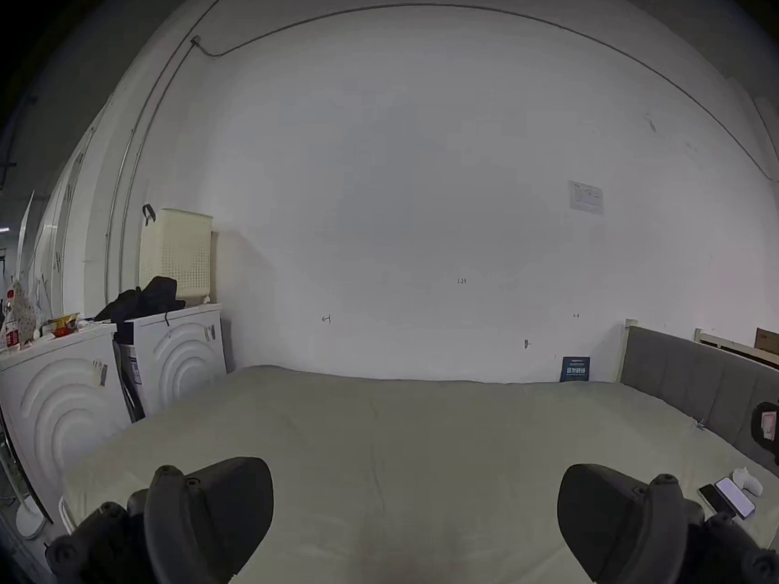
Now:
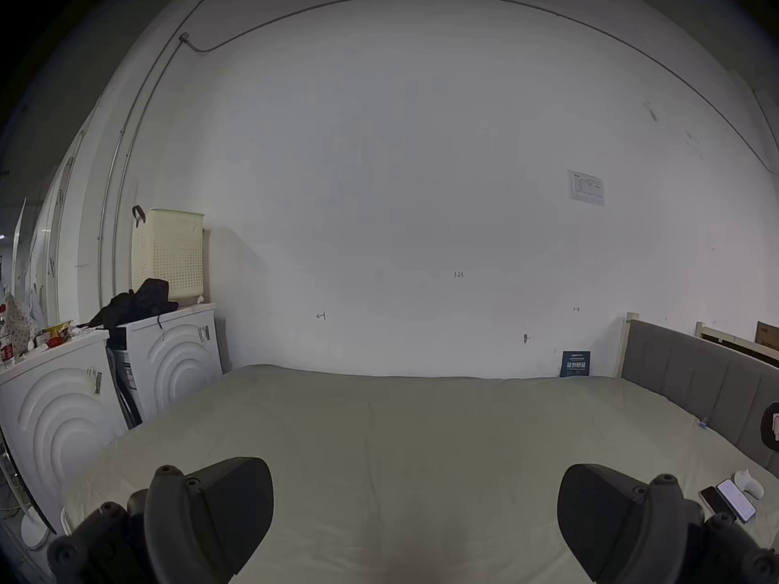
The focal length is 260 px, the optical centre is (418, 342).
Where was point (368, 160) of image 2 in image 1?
[375, 167]
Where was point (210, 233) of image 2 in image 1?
[218, 235]
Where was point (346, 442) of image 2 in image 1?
[350, 439]
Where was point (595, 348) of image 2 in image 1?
[595, 353]
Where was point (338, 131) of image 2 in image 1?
[346, 139]
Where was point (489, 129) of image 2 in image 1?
[492, 140]
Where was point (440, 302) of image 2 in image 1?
[443, 307]
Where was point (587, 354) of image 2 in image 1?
[587, 359]
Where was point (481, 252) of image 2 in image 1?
[483, 259]
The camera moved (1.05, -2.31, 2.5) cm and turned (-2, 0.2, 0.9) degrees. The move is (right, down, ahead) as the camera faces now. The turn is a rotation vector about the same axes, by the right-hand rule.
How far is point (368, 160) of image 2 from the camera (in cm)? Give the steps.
In image 1: (375, 167)
Lens distortion: too large to triangulate
Depth ≈ 99.6 cm
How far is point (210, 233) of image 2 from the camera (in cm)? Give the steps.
In image 1: (218, 235)
Lens distortion: too large to triangulate
Depth ≈ 109.0 cm
